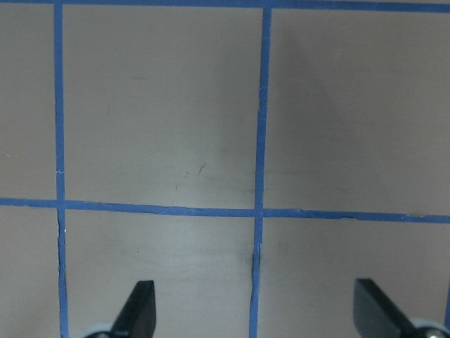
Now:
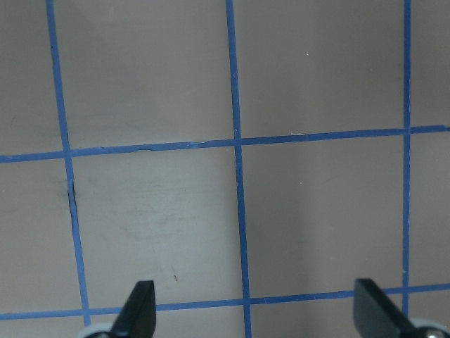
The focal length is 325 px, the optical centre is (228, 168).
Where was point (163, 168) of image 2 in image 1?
[368, 241]
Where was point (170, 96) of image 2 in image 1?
[391, 159]
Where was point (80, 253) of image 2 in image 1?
[254, 327]
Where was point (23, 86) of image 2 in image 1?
[220, 132]
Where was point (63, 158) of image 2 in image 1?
[253, 218]
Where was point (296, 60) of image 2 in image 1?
out of view
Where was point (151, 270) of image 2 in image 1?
out of view
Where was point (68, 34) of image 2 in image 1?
[282, 77]
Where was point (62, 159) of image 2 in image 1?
[253, 218]
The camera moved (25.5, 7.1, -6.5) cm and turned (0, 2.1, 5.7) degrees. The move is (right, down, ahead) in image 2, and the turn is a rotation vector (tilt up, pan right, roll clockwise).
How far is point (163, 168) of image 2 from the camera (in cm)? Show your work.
Match in image 1: (368, 241)
Lens distortion: small
Corrected for the turn = (368, 241) rotated by (0, -2.1, -5.7) degrees = (361, 226)
Disparity in x = 361 − 163 = 198 px
Pixels from centre = 361 − 228 = 133 px
Depth = (focal length × move right − pixels from centre × move ahead) ÷ disparity = (325 × 25.5 − 133 × (-6.5)) ÷ 198 = (8287.5 − (-864.5)) ÷ 198 = 9152 ÷ 198 = 46.2 cm
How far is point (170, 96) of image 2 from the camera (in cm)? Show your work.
Match in image 1: (391, 159)
Lens distortion: small
Corrected for the turn = (391, 159) rotated by (0, -2.1, -5.7) degrees = (375, 144)
Disparity in x = 375 − 170 = 205 px
Pixels from centre = 375 − 228 = 147 px
Depth = (focal length × move right − pixels from centre × move ahead) ÷ disparity = (325 × 25.5 − 147 × (-6.5)) ÷ 205 = (8287.5 − (-955.5)) ÷ 205 = 9243 ÷ 205 = 45.1 cm
